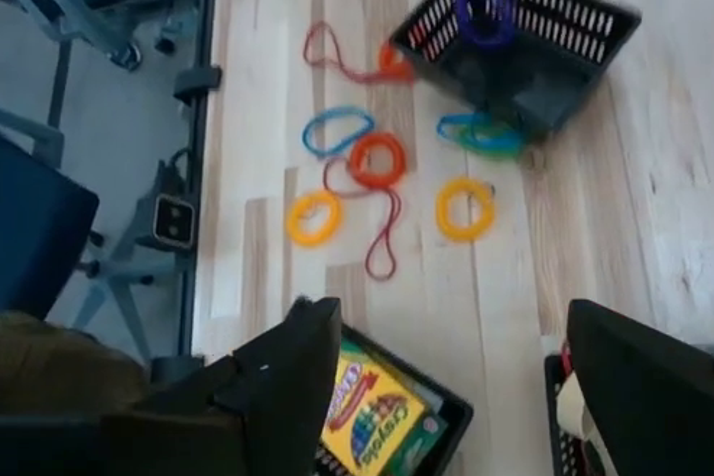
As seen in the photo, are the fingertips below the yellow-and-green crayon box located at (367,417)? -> no
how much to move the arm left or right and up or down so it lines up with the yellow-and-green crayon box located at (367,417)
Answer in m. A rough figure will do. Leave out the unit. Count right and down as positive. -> (-0.04, 0.18)
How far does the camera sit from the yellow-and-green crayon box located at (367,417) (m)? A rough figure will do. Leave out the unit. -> 0.34
